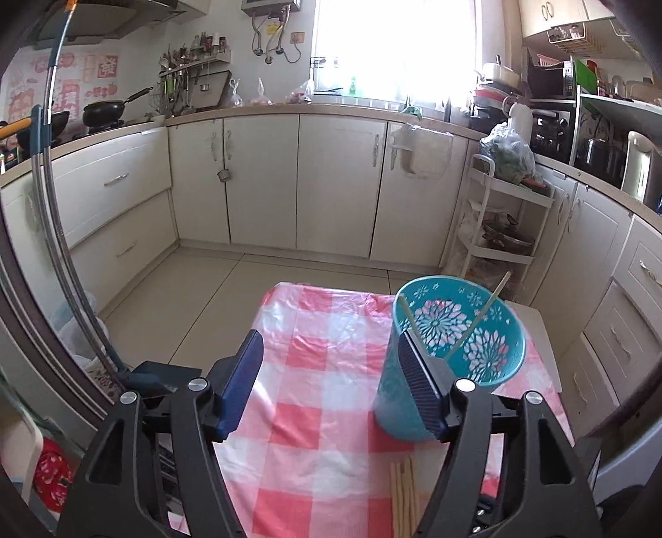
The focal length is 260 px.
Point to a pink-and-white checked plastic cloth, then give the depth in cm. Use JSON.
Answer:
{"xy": [323, 373], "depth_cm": 31.9}

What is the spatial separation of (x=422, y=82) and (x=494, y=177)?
0.968m

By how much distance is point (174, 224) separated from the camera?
1.271 m

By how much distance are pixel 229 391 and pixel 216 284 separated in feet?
3.829

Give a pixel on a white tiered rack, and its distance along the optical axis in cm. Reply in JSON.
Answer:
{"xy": [505, 232], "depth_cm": 87.6}

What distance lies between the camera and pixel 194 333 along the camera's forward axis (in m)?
0.870

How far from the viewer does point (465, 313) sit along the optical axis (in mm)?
250

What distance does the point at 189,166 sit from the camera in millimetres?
1081

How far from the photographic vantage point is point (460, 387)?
0.226 ft

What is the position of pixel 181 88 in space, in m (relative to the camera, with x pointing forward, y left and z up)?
(1.153, 0.976, 1.191)

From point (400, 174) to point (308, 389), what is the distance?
968 millimetres

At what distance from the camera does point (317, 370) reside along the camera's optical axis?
0.322 m

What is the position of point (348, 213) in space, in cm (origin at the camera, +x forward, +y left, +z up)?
(115.0, -9.1, 25.6)

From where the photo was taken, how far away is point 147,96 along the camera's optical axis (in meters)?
1.136

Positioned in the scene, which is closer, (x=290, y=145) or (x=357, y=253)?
(x=290, y=145)

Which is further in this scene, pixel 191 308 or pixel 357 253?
pixel 357 253

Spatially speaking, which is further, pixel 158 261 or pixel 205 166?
pixel 158 261

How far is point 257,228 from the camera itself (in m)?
1.250

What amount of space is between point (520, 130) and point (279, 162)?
3.899 feet

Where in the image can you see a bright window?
(393,46)
